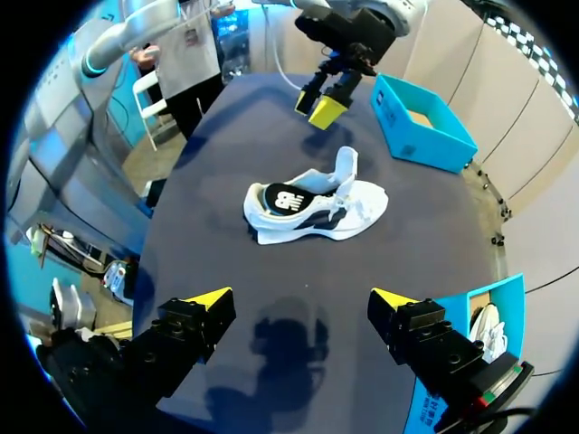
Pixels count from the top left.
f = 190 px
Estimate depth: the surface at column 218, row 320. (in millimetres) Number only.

87

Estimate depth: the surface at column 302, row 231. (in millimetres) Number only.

369

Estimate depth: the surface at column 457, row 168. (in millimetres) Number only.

482

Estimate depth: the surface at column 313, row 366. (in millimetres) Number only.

273

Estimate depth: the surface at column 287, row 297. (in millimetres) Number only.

330

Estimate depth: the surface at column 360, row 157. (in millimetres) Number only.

489

